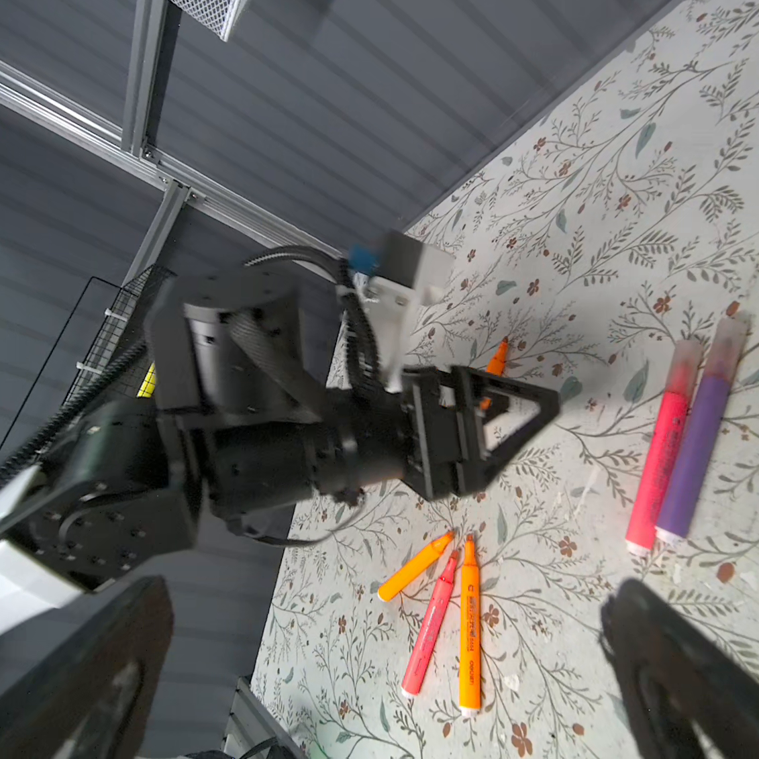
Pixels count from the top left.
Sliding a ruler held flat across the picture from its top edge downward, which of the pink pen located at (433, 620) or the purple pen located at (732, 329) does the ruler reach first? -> the purple pen
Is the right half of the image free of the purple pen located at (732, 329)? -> no
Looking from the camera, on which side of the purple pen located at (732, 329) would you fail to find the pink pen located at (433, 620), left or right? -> right
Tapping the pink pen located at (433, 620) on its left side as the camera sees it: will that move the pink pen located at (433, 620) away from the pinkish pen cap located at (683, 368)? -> no
